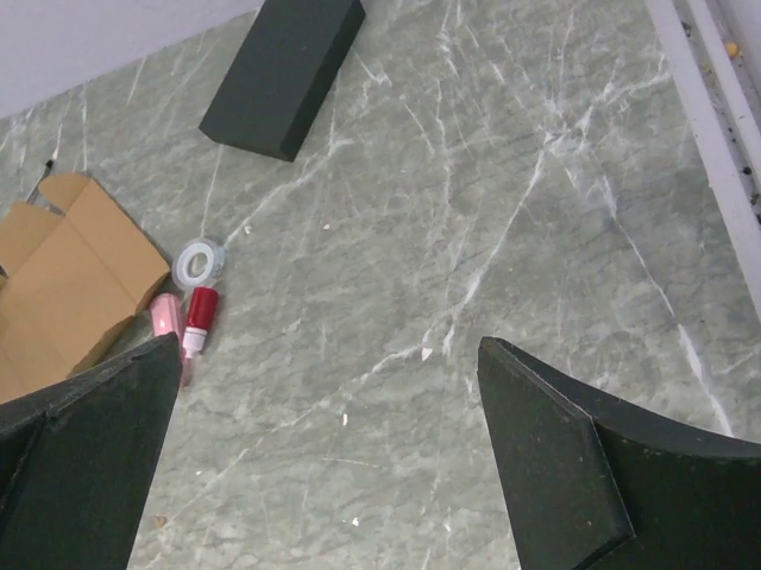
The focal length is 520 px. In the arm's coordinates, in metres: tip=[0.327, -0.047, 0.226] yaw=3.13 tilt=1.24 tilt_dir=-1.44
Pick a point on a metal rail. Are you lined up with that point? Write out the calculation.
Metal rail: at (752, 238)
Spot straight below the gripper: (470, 414)
Offset right in the picture ≈ 0.177 m
Offset up in the picture ≈ 0.096 m
Picture right, in the arm's axes = (cos(yaw), sin(yaw)) = (cos(3.13), sin(3.13)) = (-1.000, 0.012)
Picture up, in the arm's axes = (-sin(yaw), cos(yaw)) = (-0.012, -1.000)
Move = offset right * picture right + offset up * picture up = 0.177 * (-1.000, 0.012) + 0.096 * (-0.012, -1.000) = (-0.178, -0.094) m
New position = tip + move = (0.327, -0.047) + (-0.178, -0.094) = (0.149, -0.141) m
Length of the move = sqrt((-0.178)^2 + (-0.094)^2) = 0.201 m
Lined up (within 0.02 m)? 0.201 >= 0.02, so no
